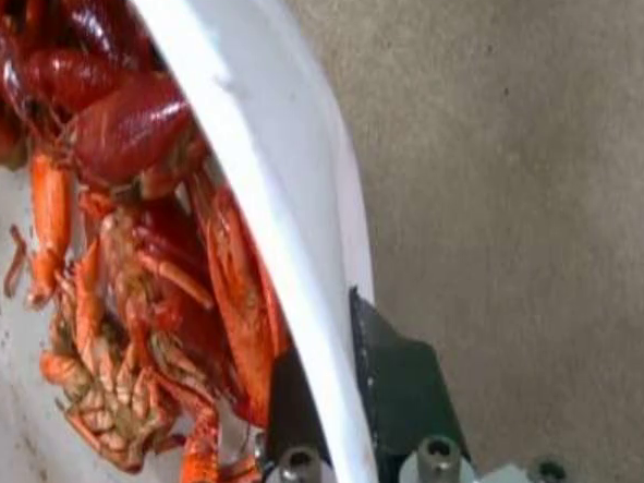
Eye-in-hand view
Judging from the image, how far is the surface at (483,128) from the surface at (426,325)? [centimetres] 21.0
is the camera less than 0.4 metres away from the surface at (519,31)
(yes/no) no
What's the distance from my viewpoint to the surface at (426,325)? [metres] 0.742
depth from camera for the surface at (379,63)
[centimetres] 73.8
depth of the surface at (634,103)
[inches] 23.8
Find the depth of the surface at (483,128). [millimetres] 682
